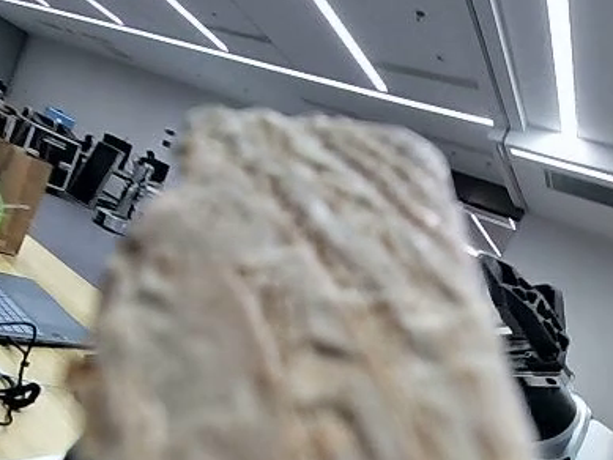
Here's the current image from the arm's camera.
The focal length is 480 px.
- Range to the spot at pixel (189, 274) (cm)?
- 6.9 cm, roughly.
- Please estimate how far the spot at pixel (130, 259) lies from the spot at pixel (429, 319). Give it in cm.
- They're about 4.7 cm apart.
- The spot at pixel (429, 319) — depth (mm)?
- Roughly 72 mm from the viewpoint.
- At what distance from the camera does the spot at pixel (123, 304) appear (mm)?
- I'd estimate 69 mm.
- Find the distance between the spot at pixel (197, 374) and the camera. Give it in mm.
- Somewhere near 60 mm.
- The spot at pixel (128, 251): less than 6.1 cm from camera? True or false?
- false
